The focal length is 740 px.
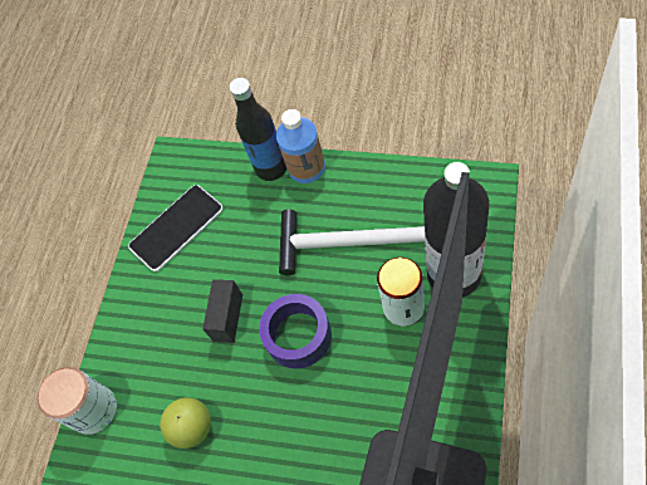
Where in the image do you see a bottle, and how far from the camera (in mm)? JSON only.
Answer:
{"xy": [440, 219], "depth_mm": 956}

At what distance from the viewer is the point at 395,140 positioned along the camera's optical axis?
240.8 centimetres

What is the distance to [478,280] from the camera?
114.3 centimetres

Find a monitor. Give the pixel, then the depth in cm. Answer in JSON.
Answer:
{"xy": [451, 461], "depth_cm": 104.9}

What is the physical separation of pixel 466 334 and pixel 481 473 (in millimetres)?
206

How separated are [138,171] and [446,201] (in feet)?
5.742

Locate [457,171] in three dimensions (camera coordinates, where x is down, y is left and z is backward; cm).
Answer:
(-8.8, -16.7, -90.9)

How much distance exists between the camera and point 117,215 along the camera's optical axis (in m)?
2.433

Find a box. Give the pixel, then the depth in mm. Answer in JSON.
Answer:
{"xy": [222, 310], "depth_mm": 1148}

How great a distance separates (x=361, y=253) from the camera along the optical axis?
4.016ft

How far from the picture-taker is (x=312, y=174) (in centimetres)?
127.6

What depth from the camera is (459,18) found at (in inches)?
102.24

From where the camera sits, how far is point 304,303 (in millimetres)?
1147

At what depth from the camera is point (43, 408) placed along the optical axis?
1.069 metres

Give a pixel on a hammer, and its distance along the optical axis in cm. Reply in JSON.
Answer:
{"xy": [336, 239], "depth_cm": 121.5}

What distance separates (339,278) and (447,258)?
1.672 feet

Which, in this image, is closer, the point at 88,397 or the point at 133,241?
the point at 88,397

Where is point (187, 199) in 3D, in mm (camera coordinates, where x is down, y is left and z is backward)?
(-76, 236, -1310)

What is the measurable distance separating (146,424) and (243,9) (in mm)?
1973
